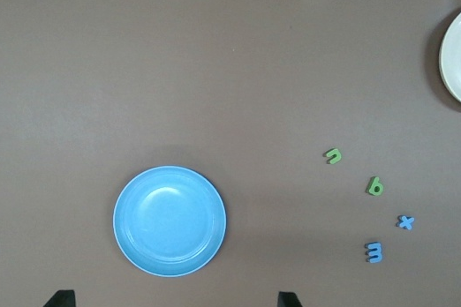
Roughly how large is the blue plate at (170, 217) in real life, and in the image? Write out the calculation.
Physical span: about 19.9 cm
Edge pixels: (113, 221), (225, 221)
Span in pixels = 225 - 113 = 112 px
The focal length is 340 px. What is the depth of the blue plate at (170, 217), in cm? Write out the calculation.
Distance = focal length * physical span / span in pixels = 340 * 19.9 / 112 = 60.4 cm
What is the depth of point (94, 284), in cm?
63.6
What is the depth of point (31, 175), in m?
0.617
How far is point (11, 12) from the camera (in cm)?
59.4
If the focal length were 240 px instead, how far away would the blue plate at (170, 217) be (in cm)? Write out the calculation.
Distance = focal length * physical span / span in pixels = 240 * 19.9 / 112 = 42.6 cm
